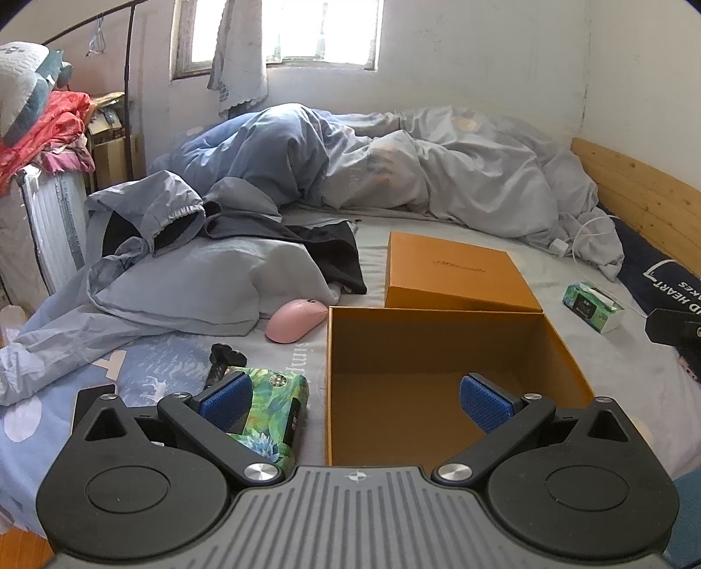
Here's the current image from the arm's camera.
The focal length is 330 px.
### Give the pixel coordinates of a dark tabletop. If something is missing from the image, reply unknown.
unknown

### Is an open orange box visible?
Yep.

### Find a pink mouse. Give the pixel, then the depth in cm. If something is missing from the image, reply unknown.
(296, 326), 46 centimeters

### How far does the bed near (614, 350) lie from the point of view of this shot? No need to be exact. Answer in a sentence. If something is missing from the image, reply unknown.
It's roughly 49 centimeters from the lens.

